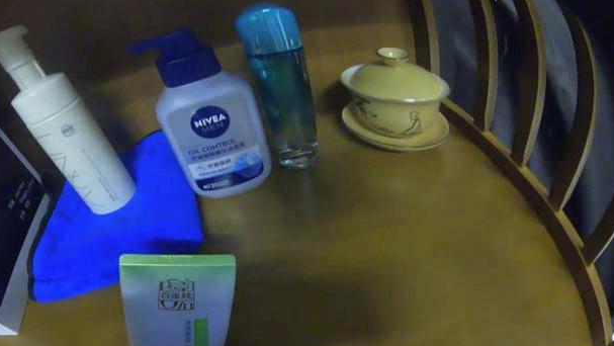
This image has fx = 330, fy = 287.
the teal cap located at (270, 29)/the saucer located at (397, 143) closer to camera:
teal cap
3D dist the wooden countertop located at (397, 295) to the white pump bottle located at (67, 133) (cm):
22.2
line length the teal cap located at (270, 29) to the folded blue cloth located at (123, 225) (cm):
16.5
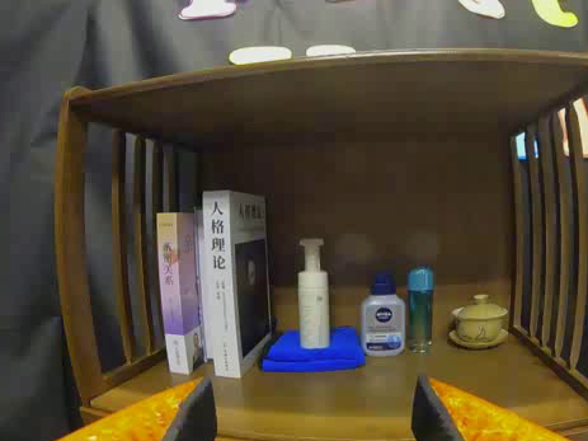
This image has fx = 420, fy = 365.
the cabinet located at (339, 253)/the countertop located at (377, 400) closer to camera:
countertop
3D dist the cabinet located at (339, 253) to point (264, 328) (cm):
18.1
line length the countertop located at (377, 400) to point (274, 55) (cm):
99.4
